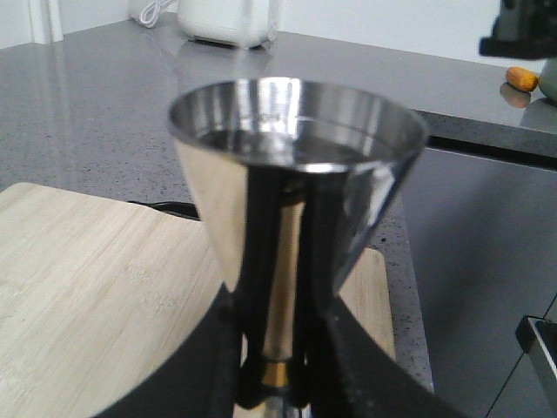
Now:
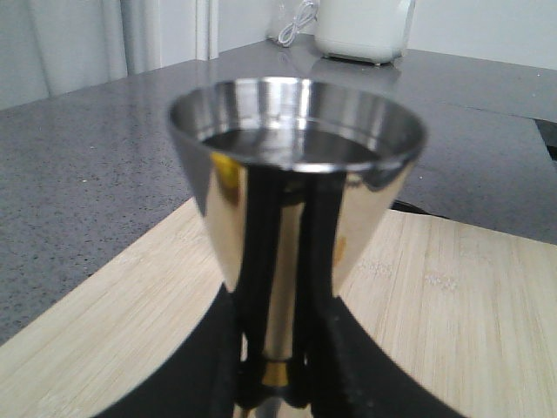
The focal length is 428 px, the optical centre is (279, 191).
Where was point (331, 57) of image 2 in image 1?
[197, 40]
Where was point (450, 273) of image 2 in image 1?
hidden
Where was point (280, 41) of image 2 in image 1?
[142, 21]
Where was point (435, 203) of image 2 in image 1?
hidden
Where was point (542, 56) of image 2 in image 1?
[404, 40]
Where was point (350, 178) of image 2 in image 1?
moved
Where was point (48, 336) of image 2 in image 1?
out of view
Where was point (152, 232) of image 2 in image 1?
out of view
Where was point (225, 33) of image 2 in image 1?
[72, 12]
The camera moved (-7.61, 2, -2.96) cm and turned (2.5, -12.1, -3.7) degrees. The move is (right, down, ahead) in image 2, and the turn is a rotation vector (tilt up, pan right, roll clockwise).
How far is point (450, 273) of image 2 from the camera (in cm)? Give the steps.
Match in image 1: hidden, so can't triangulate
Estimated depth ≈ 27.5 cm
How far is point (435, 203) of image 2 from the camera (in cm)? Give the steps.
Match in image 1: hidden, so can't triangulate
Estimated depth ≈ 40.3 cm
